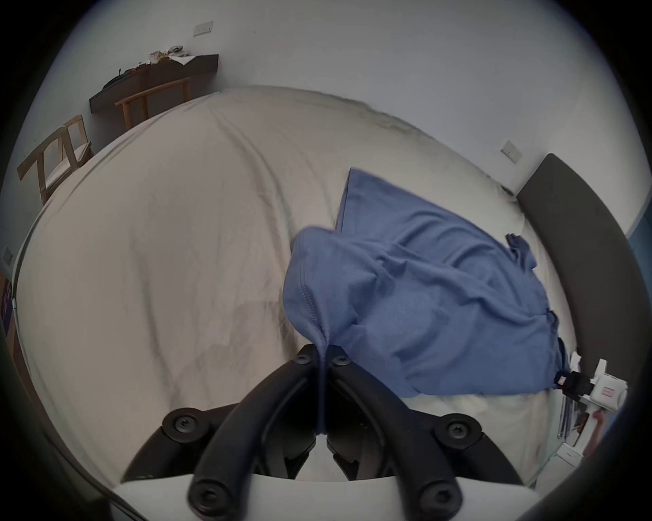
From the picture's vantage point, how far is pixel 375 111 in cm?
82.3

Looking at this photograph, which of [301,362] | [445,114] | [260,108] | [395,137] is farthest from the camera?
[445,114]

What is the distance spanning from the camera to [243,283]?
0.565ft

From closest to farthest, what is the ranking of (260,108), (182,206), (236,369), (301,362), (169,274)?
(301,362), (236,369), (169,274), (182,206), (260,108)

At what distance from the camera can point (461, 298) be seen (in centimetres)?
21.0

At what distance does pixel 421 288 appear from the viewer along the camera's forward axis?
0.695ft

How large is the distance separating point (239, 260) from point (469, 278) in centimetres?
29.7

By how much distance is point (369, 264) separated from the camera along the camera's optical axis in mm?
202

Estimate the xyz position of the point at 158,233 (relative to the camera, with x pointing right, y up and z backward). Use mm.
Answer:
(-201, 33, -173)

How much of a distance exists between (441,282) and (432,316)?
54 millimetres

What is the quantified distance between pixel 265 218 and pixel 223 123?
384 millimetres

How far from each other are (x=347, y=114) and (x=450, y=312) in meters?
0.779

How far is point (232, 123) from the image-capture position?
375mm

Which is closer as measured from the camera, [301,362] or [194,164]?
[301,362]

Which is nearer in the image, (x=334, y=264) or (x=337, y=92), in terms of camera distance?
(x=334, y=264)

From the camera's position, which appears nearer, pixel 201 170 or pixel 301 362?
pixel 301 362

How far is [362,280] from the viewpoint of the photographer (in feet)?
0.598

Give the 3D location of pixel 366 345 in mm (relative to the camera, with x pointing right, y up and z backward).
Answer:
(34, -71, -151)

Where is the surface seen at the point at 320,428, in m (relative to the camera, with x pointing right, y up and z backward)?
(-0.003, -0.086, -0.075)

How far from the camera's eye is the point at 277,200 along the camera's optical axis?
9.58 inches

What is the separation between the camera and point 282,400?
5.8cm

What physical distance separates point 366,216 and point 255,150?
0.792ft

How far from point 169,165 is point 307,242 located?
30.1 centimetres
